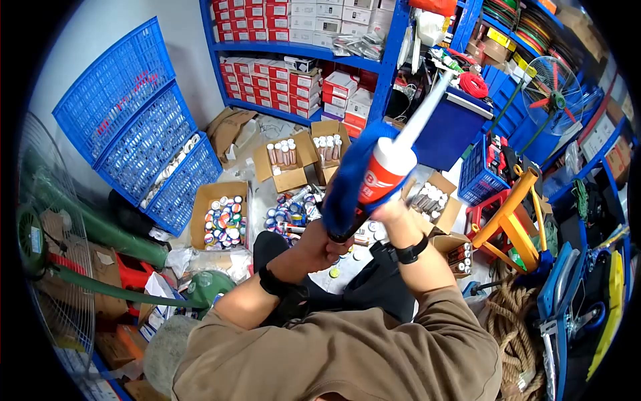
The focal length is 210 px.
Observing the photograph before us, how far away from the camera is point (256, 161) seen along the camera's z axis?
1401mm

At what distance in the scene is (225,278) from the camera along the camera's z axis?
43.22 inches

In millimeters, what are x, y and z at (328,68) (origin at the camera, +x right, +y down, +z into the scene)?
(-21, -1121, 1541)

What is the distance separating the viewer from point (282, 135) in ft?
5.84

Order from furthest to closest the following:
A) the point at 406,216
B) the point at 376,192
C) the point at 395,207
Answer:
1. the point at 406,216
2. the point at 395,207
3. the point at 376,192

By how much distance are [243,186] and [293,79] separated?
2.794 ft

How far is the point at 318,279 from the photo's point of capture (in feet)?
3.91

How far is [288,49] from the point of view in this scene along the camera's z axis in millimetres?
1093

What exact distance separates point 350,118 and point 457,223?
4.130ft

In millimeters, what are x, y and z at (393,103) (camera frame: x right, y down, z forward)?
(678, -1028, 2013)

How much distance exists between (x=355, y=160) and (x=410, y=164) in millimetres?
61

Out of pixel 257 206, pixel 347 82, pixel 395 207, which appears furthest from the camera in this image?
pixel 257 206

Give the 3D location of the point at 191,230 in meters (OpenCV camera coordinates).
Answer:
(-0.878, 0.204, 1.068)

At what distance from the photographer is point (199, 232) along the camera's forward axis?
1.14m

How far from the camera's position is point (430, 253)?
13.94 inches

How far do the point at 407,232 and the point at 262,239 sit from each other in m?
0.54

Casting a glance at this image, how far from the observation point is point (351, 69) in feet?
4.52

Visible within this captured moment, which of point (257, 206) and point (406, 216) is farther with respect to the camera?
point (257, 206)

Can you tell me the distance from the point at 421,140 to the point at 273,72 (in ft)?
4.05

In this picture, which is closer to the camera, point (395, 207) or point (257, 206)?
point (395, 207)

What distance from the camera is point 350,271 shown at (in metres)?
1.23

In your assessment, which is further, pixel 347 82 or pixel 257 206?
pixel 257 206

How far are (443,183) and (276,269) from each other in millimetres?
1410
